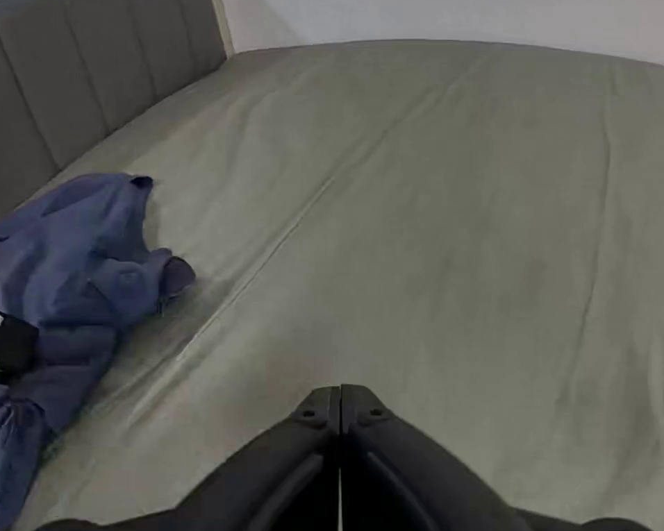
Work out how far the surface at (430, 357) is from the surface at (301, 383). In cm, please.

9.0

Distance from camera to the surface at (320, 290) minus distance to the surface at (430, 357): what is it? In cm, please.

5.9

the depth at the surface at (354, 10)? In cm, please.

85.0

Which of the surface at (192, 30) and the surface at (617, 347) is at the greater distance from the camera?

surface at (192, 30)

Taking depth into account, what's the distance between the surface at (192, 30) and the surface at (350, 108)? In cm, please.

58.9

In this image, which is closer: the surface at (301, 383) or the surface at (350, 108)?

surface at (301, 383)

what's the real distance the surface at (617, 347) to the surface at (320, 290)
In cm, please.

23.4

